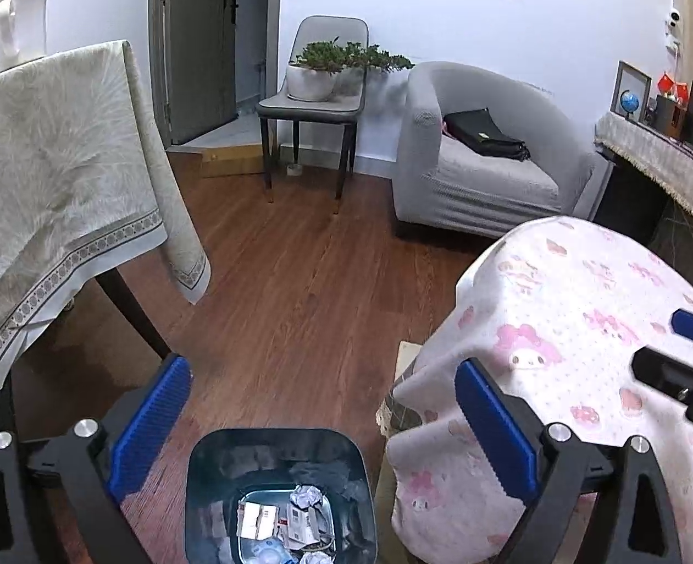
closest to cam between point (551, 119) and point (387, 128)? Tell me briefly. In the depth comparison of point (551, 119) and point (387, 128), the closer one is point (551, 119).
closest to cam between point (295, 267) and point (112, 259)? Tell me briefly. In the depth comparison of point (295, 267) and point (112, 259), the closer one is point (112, 259).
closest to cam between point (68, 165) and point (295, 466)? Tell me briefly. In the depth comparison of point (68, 165) and point (295, 466), the closer one is point (68, 165).
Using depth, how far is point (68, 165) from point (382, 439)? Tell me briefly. Measured point to point, point (68, 165) and point (382, 439) are 0.740 meters apart.
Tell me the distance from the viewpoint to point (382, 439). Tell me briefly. The camera is separated from point (382, 439) by 0.682 meters.
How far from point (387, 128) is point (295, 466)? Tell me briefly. The actual distance between point (295, 466) and point (387, 128) is close to 1.522 meters.
